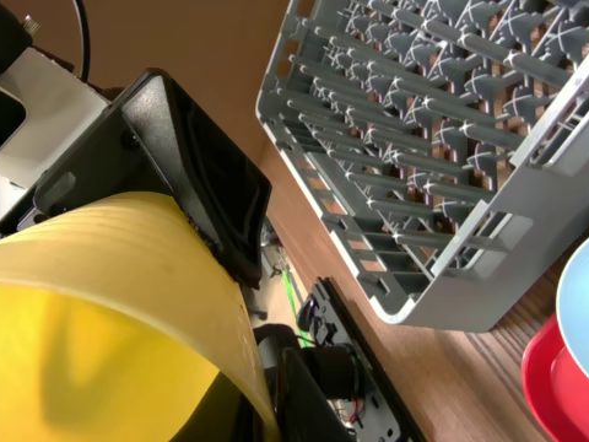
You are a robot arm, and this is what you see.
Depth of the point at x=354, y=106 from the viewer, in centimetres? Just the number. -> 50.7
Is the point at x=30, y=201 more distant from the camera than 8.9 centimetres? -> Yep.
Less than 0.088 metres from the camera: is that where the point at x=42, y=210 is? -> Nope.
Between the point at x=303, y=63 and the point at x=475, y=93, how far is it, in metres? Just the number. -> 0.289
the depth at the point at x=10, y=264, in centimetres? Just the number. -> 6.2
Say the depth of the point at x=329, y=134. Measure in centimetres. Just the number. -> 56.6
